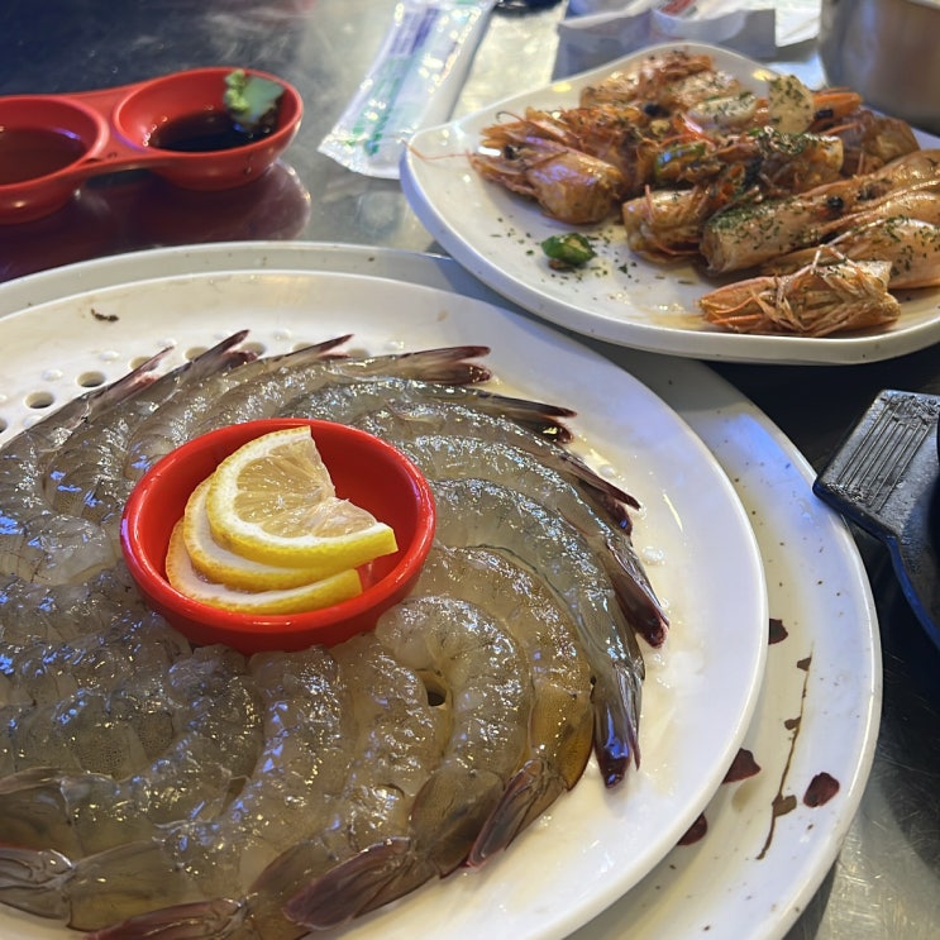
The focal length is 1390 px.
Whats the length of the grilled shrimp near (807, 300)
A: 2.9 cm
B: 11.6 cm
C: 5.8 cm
C: 5.8 cm
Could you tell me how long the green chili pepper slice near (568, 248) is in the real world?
1.8 cm
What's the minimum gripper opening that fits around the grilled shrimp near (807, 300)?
2.1 cm
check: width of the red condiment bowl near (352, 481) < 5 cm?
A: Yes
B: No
B: No
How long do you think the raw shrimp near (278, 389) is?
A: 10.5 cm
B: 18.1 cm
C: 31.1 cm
A: 10.5 cm
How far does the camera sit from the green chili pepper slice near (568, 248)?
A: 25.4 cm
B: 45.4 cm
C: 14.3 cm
B: 45.4 cm
